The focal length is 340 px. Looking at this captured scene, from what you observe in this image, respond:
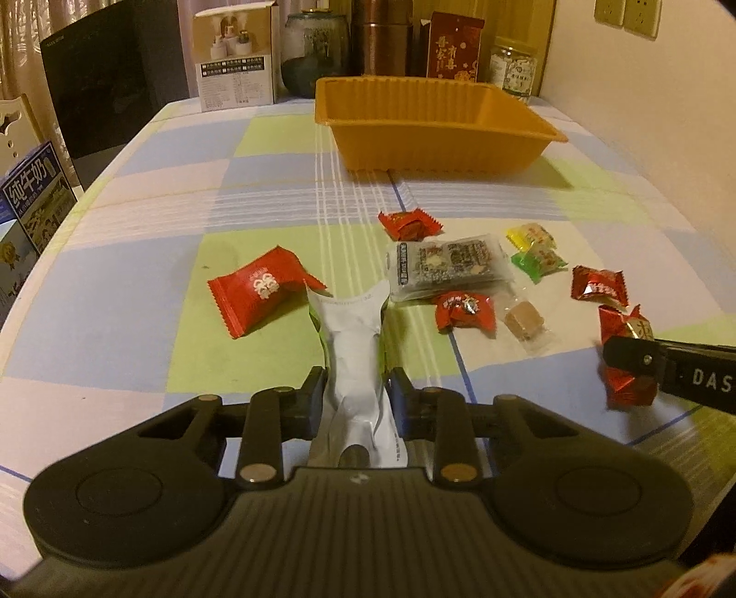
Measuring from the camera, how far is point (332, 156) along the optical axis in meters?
0.369

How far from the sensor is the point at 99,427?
14.8 cm

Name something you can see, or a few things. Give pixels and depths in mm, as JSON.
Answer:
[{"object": "white-and-green packet", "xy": [354, 341], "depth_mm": 157}, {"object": "checked tablecloth", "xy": [138, 258], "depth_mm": 246}]

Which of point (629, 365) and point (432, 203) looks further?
point (432, 203)

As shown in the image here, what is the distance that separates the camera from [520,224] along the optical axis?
28.7cm

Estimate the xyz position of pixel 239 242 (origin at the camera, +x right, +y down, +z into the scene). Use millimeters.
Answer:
(-96, -39, 262)

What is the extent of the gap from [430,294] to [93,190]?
42.5 cm

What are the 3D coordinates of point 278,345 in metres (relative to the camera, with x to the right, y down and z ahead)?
(-0.047, 0.032, 0.198)

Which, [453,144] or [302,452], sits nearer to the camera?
[302,452]

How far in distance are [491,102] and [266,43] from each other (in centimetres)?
36.1

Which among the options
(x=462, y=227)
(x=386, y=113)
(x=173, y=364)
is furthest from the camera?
(x=386, y=113)

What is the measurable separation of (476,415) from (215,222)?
264mm

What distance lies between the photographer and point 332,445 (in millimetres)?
133

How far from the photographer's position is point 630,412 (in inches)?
6.28

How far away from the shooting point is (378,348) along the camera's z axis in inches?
6.18

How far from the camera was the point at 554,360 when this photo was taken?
191 millimetres

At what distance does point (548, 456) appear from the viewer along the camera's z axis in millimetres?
59

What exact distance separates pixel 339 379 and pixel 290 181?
0.801ft
